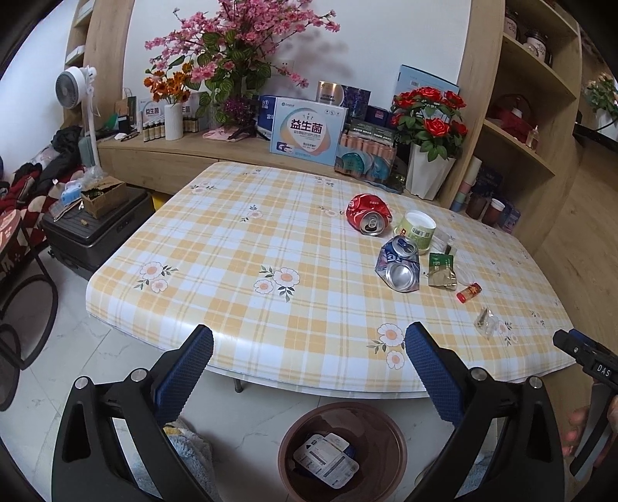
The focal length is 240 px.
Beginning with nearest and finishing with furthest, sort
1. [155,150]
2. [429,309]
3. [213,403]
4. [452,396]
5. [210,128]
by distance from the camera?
1. [452,396]
2. [429,309]
3. [213,403]
4. [155,150]
5. [210,128]

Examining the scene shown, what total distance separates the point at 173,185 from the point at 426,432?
1.477 m

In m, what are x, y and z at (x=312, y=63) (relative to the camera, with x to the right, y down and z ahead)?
(0.024, -0.914, 0.849)

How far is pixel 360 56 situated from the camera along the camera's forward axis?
0.777 metres

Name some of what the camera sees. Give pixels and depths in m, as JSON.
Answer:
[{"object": "tabletop", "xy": [216, 270], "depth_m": 0.338}, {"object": "brown bin", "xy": [342, 450], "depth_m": 0.484}]

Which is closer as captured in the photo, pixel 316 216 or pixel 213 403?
pixel 316 216

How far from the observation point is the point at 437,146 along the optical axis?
1.981ft

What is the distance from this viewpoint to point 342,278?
1.220 ft

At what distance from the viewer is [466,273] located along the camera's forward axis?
1.434 ft

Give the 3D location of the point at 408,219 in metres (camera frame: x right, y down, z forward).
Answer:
(0.204, -0.076, 0.446)

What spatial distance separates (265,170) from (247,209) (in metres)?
0.234

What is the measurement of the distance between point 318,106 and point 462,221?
64.4cm

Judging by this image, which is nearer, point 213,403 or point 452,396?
point 452,396

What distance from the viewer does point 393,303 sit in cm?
34.7

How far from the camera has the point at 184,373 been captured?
0.075 metres

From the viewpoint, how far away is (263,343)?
0.266 metres

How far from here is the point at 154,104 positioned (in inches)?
39.92

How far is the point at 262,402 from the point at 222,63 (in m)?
1.263
